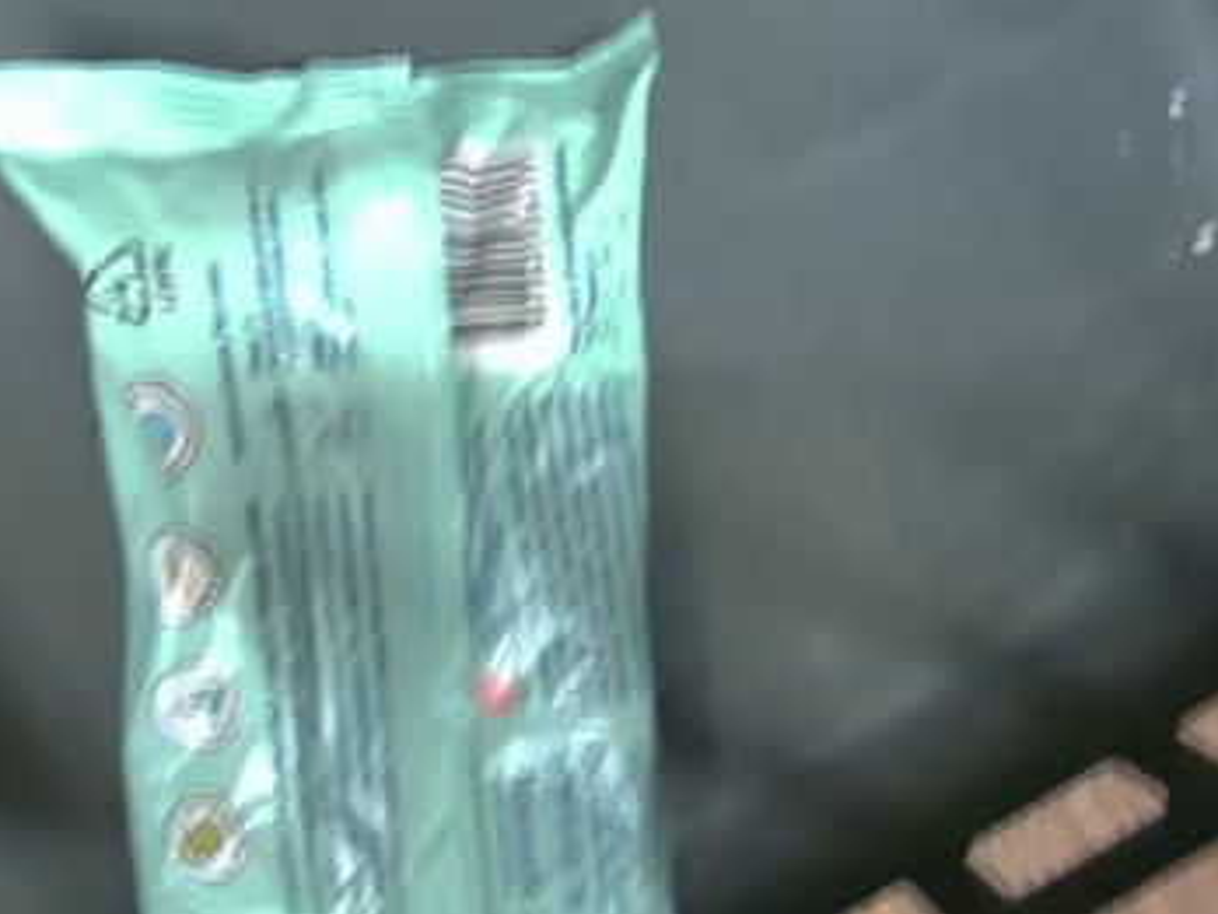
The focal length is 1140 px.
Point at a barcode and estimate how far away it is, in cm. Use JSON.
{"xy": [491, 187], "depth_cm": 14.3}
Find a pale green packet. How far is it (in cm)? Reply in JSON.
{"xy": [344, 229], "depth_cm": 14.1}
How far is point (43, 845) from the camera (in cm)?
17.8
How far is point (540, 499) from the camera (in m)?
0.151
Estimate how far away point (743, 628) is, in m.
0.180
